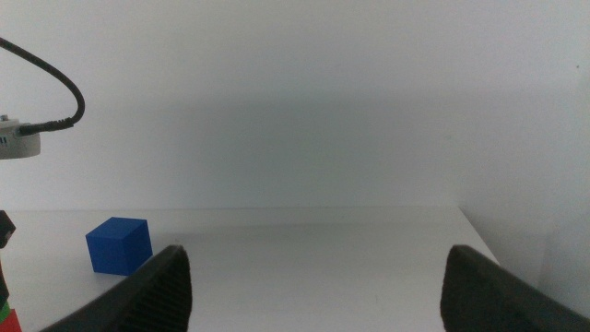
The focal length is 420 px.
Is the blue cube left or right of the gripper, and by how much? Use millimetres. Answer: For the blue cube: 209 mm to the left.
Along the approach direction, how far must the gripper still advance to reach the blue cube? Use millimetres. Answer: 320 mm from the fingertips.
